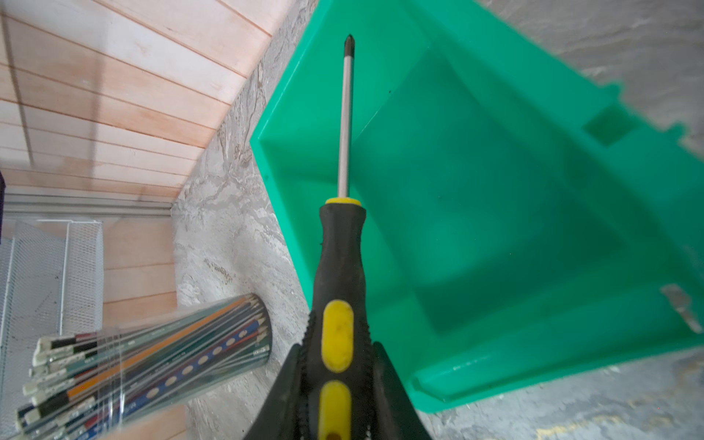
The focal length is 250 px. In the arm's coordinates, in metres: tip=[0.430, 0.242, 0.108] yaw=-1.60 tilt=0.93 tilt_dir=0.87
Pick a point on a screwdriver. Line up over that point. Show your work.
Screwdriver: pixel (336, 350)
Going straight down, the gripper lands at: (433, 306)
Gap right in the image: about 0.017 m, after correcting for the viewing angle (in raw pixels, the point is left of the landing spot)
Gap up in the image: about 0.012 m, after correcting for the viewing angle (in raw pixels, the point is below the landing spot)
Image right, in the arm's axes = (cos(yaw), sin(yaw)) = (cos(-1.60), sin(-1.60)) = (-0.029, -1.000)
Image up, in the arm's axes = (-sin(yaw), cos(yaw)) = (1.000, -0.029)
Move = gap right * image right + gap up * image up = 0.017 * (-0.029, -1.000) + 0.012 * (1.000, -0.029) = (0.012, -0.017) m
Target = tip + move = (0.430, 0.242) + (0.012, -0.017) = (0.442, 0.225) m
Distance to move = sqrt(0.012^2 + (-0.017)^2) = 0.021 m
Lined up before moving (within 0.02 m)? 0.021 >= 0.02, so no
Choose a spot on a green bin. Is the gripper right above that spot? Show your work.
Green bin: pixel (534, 202)
Going straight down, the gripper lands at: (433, 306)
Gap right in the image: about 0.051 m
Gap up in the image: about 0.058 m
Image right, in the arm's axes = (cos(yaw), sin(yaw)) = (cos(-1.60), sin(-1.60)) = (-0.029, -1.000)
Image up, in the arm's axes = (-sin(yaw), cos(yaw)) = (1.000, -0.029)
Move = gap right * image right + gap up * image up = 0.051 * (-0.029, -1.000) + 0.058 * (1.000, -0.029) = (0.057, -0.053) m
Target = tip + move = (0.430, 0.242) + (0.057, -0.053) = (0.487, 0.189) m
Distance to move = sqrt(0.057^2 + (-0.053)^2) = 0.078 m
Lined up (within 0.02 m)? 0.078 >= 0.02, so no
